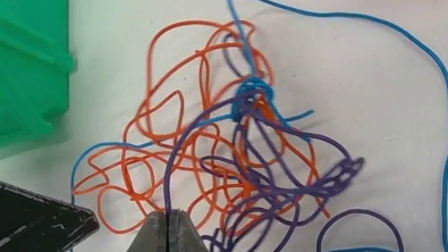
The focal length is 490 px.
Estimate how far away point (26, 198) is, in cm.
24.9
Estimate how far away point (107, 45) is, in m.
0.34
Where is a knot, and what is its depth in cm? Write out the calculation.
Location: (252, 86)
Endpoints: (231, 107), (268, 84)
Apparent size = √((268 − 231)² + (107 − 84)²) = 44 px
True size ≈ 2.3 cm
Distance from the camera = focal length × true size ÷ apparent size = 490 × 2.3 ÷ 44 = 25.6 cm
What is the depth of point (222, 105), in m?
0.27
